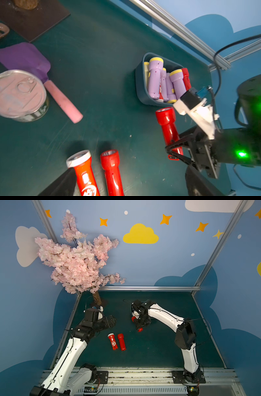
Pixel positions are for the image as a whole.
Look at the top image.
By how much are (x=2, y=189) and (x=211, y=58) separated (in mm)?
943

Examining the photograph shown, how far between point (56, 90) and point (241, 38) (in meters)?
0.90

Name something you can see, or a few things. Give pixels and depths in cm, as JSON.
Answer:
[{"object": "storage box", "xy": [139, 85], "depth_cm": 35.9}, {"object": "metal can", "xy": [13, 95], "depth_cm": 18.0}, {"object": "red-bodied flashlight", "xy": [185, 77], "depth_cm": 42.1}, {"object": "purple scoop", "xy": [25, 57], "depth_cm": 23.3}]

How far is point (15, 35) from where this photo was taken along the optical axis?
248 mm

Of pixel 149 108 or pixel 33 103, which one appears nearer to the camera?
pixel 33 103

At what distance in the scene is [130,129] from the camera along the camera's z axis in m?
0.34

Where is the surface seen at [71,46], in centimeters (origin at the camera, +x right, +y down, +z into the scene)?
(-16.1, -13.0, 30.5)

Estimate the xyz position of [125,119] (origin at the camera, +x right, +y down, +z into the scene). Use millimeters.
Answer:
(-16, 63, 337)

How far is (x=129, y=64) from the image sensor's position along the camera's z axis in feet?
1.30

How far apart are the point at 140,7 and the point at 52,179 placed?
1.761 ft

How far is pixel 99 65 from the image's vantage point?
336 millimetres

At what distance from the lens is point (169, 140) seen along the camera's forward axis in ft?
0.86

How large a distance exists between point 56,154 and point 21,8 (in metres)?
0.32

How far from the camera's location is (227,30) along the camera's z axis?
56.7 centimetres

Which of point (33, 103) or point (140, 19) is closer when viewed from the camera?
point (33, 103)

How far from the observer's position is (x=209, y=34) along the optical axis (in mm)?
584

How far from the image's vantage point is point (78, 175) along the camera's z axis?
211 millimetres

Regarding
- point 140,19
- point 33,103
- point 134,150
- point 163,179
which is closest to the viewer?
point 33,103
